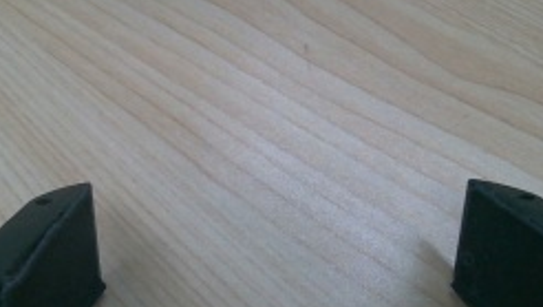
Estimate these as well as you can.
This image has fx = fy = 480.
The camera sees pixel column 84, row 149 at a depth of 0.119 m.
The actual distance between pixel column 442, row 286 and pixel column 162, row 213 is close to 0.065 m.
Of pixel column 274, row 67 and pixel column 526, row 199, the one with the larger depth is pixel column 274, row 67.
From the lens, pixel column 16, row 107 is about 0.124 m away.
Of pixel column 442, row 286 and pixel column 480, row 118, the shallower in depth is pixel column 442, row 286.
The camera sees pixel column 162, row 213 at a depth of 0.111 m.
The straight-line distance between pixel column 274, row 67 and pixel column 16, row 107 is 0.071 m.
